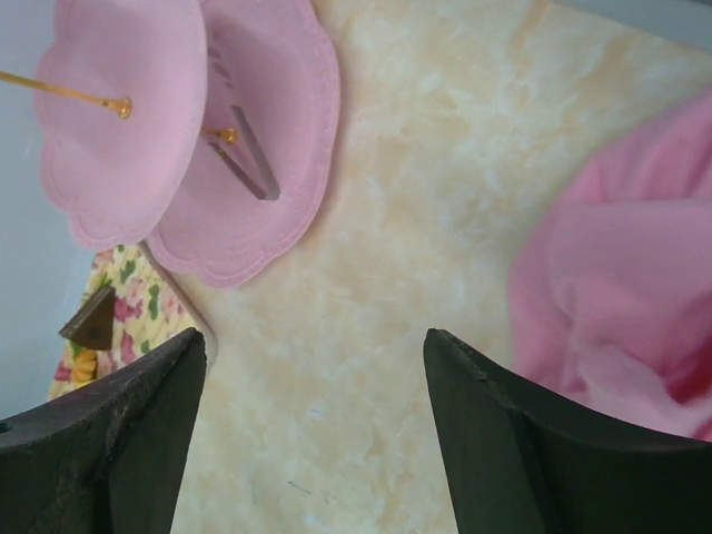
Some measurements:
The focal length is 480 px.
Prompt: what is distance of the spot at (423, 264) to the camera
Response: The distance between the lens and the spot at (423, 264) is 31.4 cm.

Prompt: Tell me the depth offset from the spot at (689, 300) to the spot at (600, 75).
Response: The additional distance from the camera to the spot at (600, 75), beyond the spot at (689, 300), is 9.1 cm.

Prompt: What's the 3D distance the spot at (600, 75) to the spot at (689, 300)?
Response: The real-world distance between the spot at (600, 75) and the spot at (689, 300) is approximately 14.5 cm.

